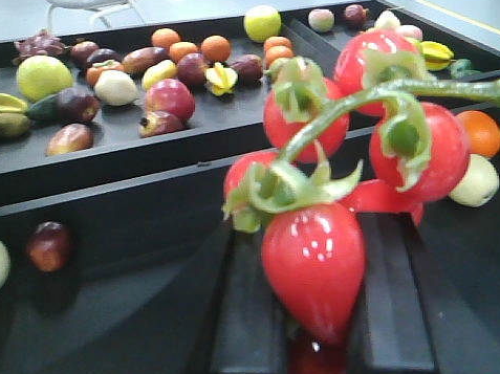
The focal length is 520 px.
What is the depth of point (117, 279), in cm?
70.6
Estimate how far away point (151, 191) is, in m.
0.795
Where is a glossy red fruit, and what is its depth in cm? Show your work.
Pixel: (313, 256)
Edge pixels: (313, 205), (313, 336)
Size in pixels = 336 − 205 = 131 px
Actual size ≈ 2.3 cm
Distance = focal length × actual size / size in pixels = 520 × 2.3 / 131 = 9.1 cm
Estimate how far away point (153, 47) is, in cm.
137.4
